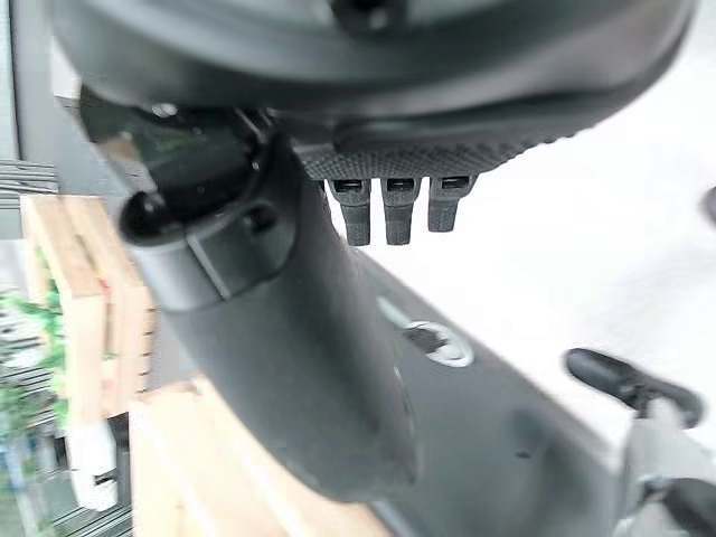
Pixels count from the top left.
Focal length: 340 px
[request] What's the depth of the spot at pixel (x=172, y=451) in this frame?
[reply] 0.376 m
[request] Depth-wise, which is further back, the spot at pixel (x=693, y=257) or the spot at pixel (x=347, y=346)?
[reply] the spot at pixel (x=693, y=257)
[request] For the log: distance between the spot at pixel (x=291, y=279) and the spot at pixel (x=347, y=346)?
[reply] 0.021 m
[request] checking depth order, the spot at pixel (x=624, y=396) or the spot at pixel (x=412, y=163) nearer the camera?
[reply] the spot at pixel (x=412, y=163)
[request] dist the spot at pixel (x=624, y=396) to the spot at pixel (x=693, y=257)?
[reply] 0.228 m
[request] Check if the spot at pixel (x=291, y=279) is closer to camera than the spot at pixel (x=702, y=452). Answer yes or no.
[reply] yes
[request] Taking depth into account, what's the distance between the spot at pixel (x=702, y=452) and the spot at pixel (x=172, y=451)?
[reply] 0.547 m
